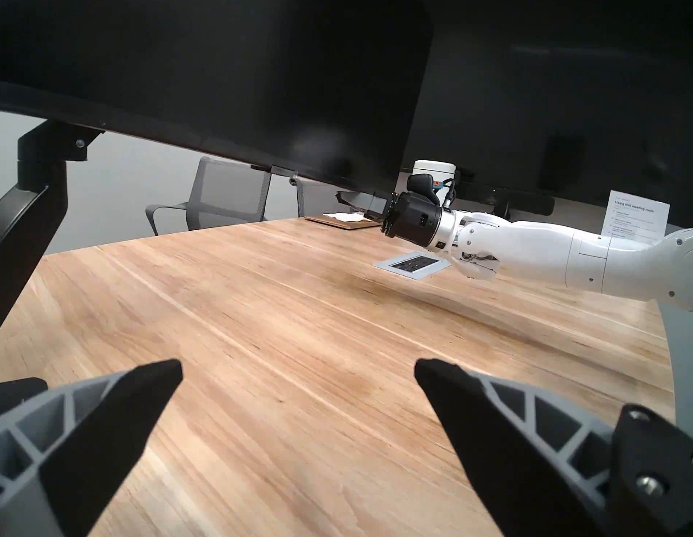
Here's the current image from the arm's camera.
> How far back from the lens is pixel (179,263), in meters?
0.678 meters
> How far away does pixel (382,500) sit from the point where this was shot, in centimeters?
25.7 centimeters
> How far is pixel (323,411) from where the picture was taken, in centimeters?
34.3 centimeters
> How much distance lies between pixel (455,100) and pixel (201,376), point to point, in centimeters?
154.2 centimeters
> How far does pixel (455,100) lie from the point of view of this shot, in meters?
1.497 meters
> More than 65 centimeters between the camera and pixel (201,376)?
No
